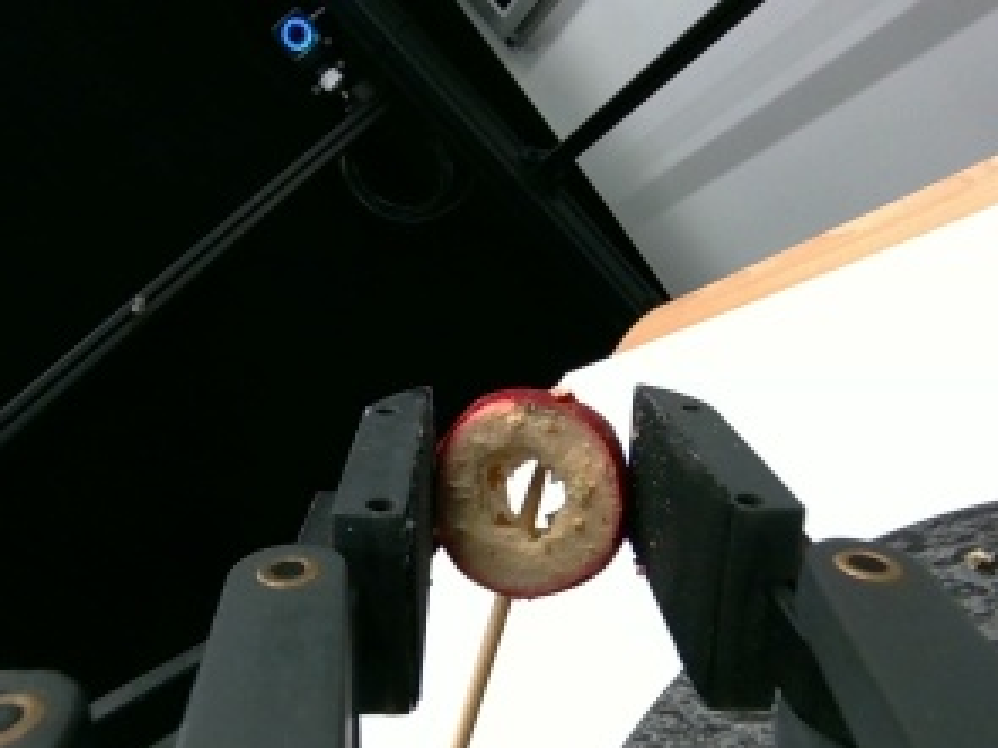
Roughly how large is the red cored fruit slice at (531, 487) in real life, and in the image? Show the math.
Real size ≈ 2.6 cm
Edge pixels: (531, 390), (531, 597)
Apparent size = 597 − 390 = 207 px
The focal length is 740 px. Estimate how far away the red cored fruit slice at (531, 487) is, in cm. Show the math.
Depth = focal length × real size ÷ apparent size = 740 × 2.6 ÷ 207 = 9.3 cm
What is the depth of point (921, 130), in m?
1.30
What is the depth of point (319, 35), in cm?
139.2
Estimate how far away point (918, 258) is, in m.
0.34
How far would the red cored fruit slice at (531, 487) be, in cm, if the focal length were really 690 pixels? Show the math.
Depth = focal length × real size ÷ apparent size = 690 × 2.6 ÷ 207 = 8.7 cm
